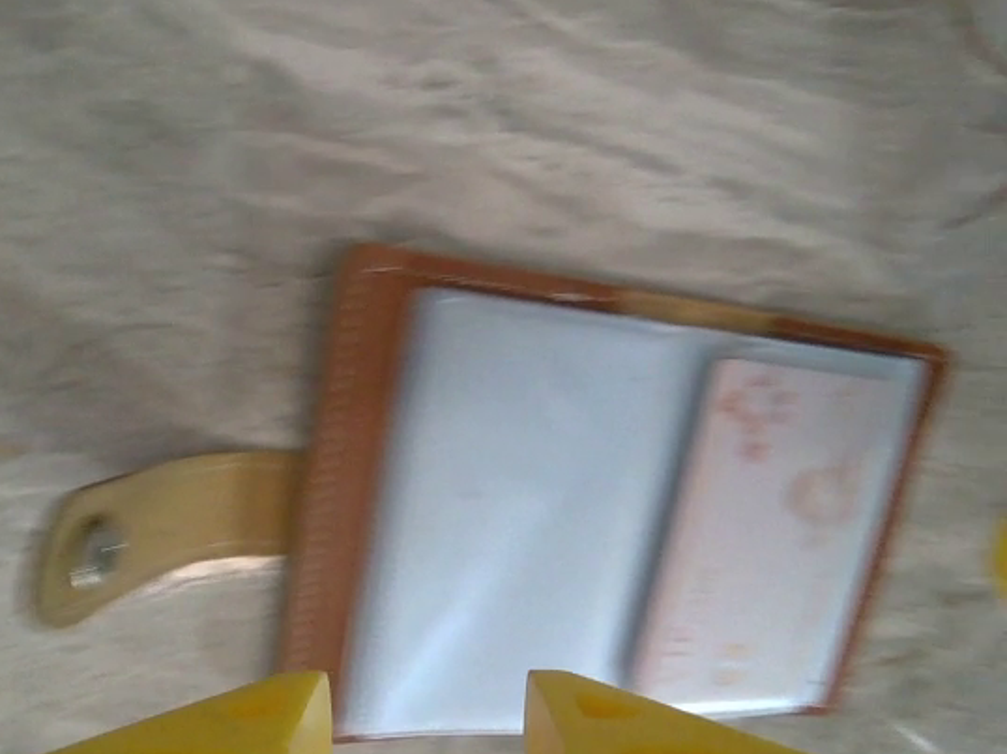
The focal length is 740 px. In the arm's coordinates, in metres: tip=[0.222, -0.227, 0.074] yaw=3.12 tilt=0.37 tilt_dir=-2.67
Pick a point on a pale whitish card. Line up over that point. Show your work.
Pale whitish card: pixel (779, 507)
Going straight down, the gripper lands at: (335, 540)
Error right in the image: about 0.104 m
Error up in the image: about -0.004 m
Image right, in the arm's axes = (cos(yaw), sin(yaw)) = (cos(3.12), sin(3.12)) = (-1.000, 0.022)
Image up, in the arm's axes = (-sin(yaw), cos(yaw)) = (-0.022, -1.000)
Move = error right * image right + error up * image up = 0.104 * (-1.000, 0.022) + (-0.004) * (-0.022, -1.000) = (-0.104, 0.006) m
Goal = tip + move = (0.222, -0.227) + (-0.104, 0.006) = (0.118, -0.221) m
Length of the move = sqrt((-0.104)^2 + 0.006^2) = 0.104 m
Lined up before the move (within 0.02 m)? 0.104 >= 0.02, so no
